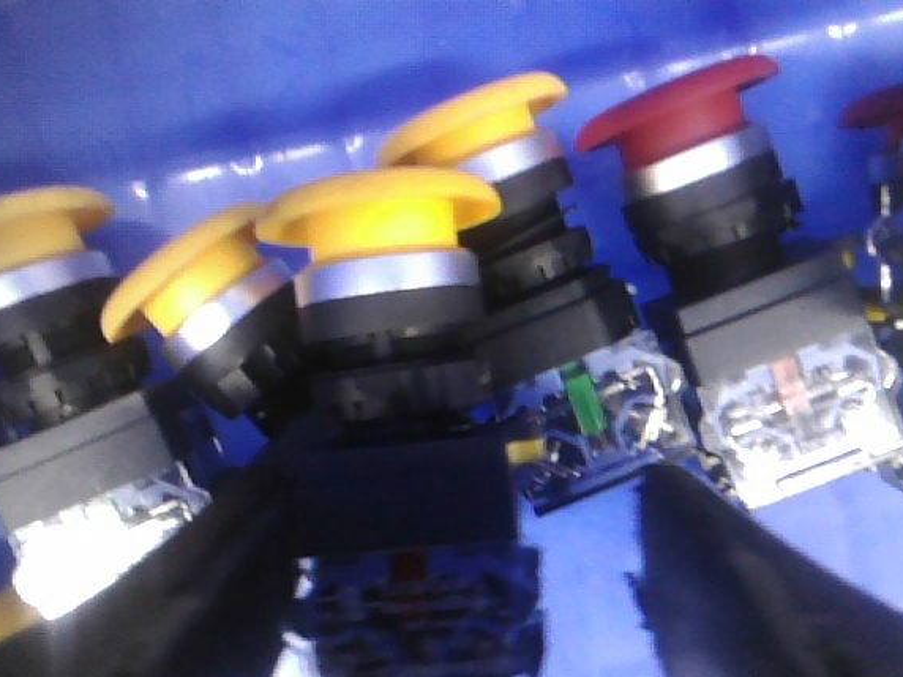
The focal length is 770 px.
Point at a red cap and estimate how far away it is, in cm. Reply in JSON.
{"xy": [695, 109], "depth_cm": 13.7}
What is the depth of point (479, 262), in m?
0.14
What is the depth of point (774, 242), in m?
0.14
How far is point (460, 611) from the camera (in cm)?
11.2
